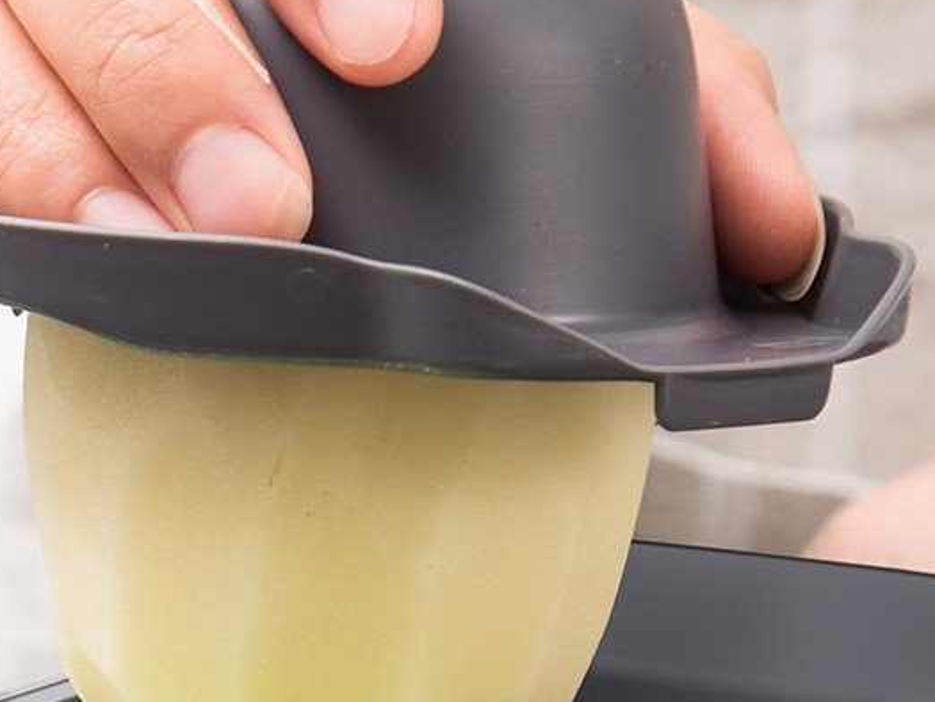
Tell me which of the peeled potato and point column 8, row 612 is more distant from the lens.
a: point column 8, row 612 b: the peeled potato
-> a
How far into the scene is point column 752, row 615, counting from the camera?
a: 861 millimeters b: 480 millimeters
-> b
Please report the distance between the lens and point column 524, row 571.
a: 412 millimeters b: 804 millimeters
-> a
